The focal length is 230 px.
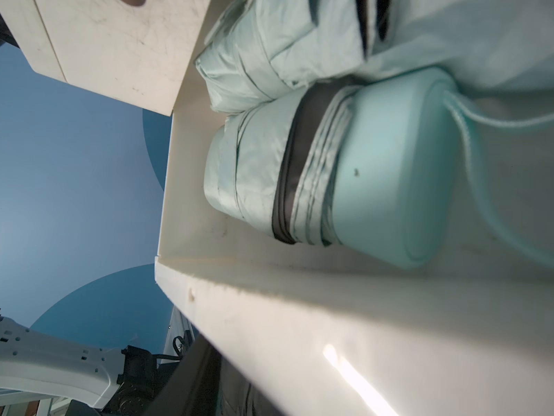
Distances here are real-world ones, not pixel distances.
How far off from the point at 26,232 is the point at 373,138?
2.611ft

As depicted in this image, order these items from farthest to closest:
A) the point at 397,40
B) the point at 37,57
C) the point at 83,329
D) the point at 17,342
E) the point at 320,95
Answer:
the point at 83,329, the point at 17,342, the point at 37,57, the point at 320,95, the point at 397,40

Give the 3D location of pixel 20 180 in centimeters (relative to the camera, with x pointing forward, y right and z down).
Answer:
(50.0, -61.4, -6.1)

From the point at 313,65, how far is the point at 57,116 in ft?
2.365

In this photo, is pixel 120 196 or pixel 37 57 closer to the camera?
pixel 37 57

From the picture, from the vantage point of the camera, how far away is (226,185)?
13.2cm

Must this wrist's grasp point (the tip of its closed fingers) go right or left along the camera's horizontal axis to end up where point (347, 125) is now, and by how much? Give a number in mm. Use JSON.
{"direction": "right", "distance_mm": 31}

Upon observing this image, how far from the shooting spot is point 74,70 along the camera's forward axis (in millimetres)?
152

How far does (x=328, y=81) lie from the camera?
82 millimetres

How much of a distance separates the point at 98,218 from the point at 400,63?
0.751 meters

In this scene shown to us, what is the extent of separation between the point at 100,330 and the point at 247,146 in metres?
0.827

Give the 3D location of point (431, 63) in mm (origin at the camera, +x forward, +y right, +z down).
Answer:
(64, 41, -36)

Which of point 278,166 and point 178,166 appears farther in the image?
point 178,166

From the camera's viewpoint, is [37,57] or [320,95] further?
[37,57]

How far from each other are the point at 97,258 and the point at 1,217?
0.719 ft

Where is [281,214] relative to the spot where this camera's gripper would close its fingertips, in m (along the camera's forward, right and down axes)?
(0.001, 0.010, -0.044)

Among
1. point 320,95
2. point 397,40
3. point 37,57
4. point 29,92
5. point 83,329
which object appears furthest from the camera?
point 83,329

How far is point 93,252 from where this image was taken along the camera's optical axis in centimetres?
61.0

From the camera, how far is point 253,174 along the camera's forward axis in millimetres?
111

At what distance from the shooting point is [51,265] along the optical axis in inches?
22.23

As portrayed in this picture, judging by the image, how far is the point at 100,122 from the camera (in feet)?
1.845

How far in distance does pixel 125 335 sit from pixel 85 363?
1.270 ft

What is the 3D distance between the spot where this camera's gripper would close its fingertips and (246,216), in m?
0.051

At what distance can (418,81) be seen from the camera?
6.4 cm

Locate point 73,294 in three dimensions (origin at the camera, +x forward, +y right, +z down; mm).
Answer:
(604, -562, 222)

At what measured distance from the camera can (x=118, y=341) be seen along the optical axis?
2.251 feet

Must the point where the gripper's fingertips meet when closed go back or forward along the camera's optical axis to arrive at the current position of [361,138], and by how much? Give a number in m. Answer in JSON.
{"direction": "back", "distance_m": 0.023}
